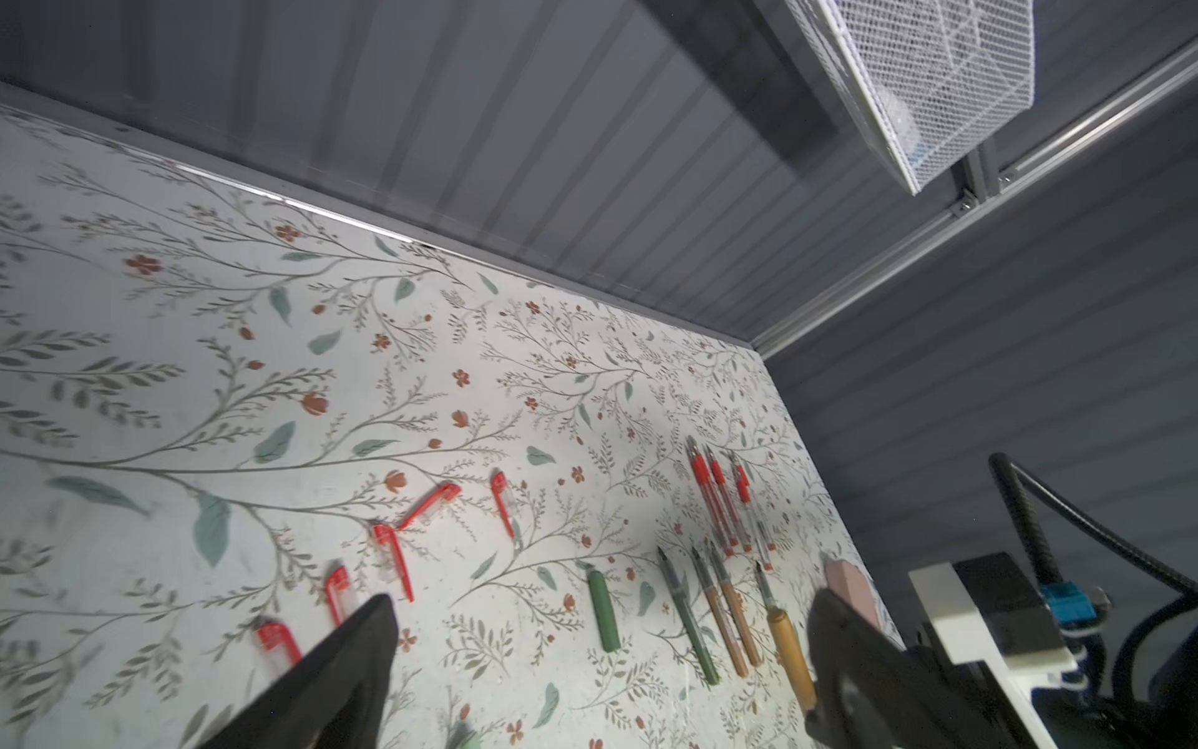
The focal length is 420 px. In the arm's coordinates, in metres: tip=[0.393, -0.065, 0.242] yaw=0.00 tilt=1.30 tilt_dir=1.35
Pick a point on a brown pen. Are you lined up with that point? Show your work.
Brown pen: at (717, 563)
Where the gripper would land if lowered straight down: (340, 717)
Offset right in the picture ≈ 0.345 m
Offset up in the picture ≈ 0.154 m
Picture right, in the arm's axes = (cos(yaw), sin(yaw)) = (cos(0.00), sin(0.00)) = (1.000, 0.000)
Picture up, in the arm's axes = (-sin(yaw), cos(yaw)) = (0.000, 1.000)
Move = offset right × picture right + offset up × picture up = 0.345 × (1.000, 0.000) + 0.154 × (0.000, 1.000) = (0.345, 0.154) m
New position = tip + move = (0.393, -0.065) + (0.345, 0.154) = (0.738, 0.089) m
Length of the move = √(0.345² + 0.154²) = 0.378 m
Lined up (within 0.02 m)? 0.378 ≥ 0.02, so no
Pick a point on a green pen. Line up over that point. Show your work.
Green pen: at (667, 568)
Where the gripper would land if lowered straight down: (340, 717)
Offset right in the picture ≈ 0.260 m
Offset up in the picture ≈ 0.129 m
Picture right, in the arm's axes = (cos(yaw), sin(yaw)) = (cos(0.00), sin(0.00)) = (1.000, 0.000)
Picture up, in the arm's axes = (-sin(yaw), cos(yaw)) = (0.000, 1.000)
Move = offset right × picture right + offset up × picture up = 0.260 × (1.000, 0.000) + 0.129 × (0.000, 1.000) = (0.260, 0.129) m
New position = tip + move = (0.393, -0.065) + (0.260, 0.129) = (0.653, 0.064) m
Length of the move = √(0.260² + 0.129²) = 0.290 m
Already lined up (within 0.02 m)? 0.290 ≥ 0.02, so no
